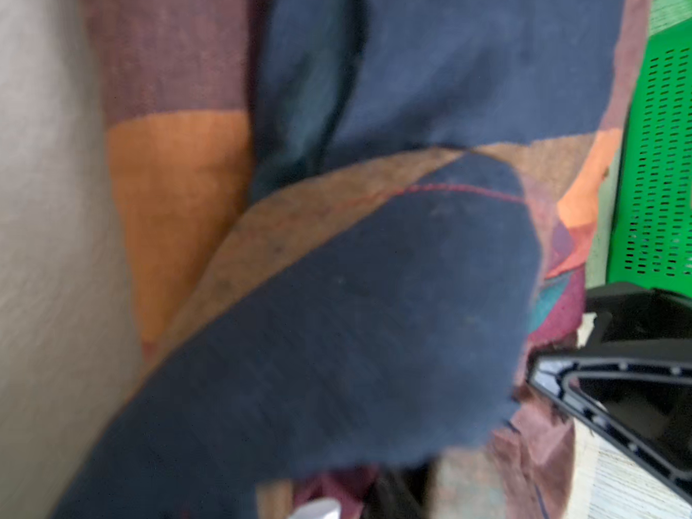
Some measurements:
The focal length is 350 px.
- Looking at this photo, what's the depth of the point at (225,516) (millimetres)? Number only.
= 45
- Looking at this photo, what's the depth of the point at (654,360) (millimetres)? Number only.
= 166
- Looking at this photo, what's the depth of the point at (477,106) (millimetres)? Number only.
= 75
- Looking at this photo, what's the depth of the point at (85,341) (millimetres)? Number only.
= 67
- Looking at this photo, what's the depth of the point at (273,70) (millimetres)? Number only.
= 65
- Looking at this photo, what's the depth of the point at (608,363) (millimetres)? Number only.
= 172
